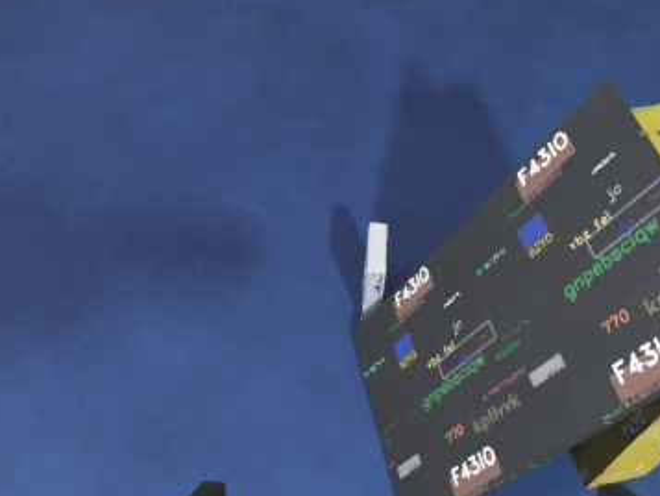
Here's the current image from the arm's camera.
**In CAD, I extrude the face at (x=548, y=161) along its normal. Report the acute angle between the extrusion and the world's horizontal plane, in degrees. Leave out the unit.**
30

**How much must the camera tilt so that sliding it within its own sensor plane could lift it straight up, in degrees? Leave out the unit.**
53

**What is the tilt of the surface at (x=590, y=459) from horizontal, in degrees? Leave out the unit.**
90

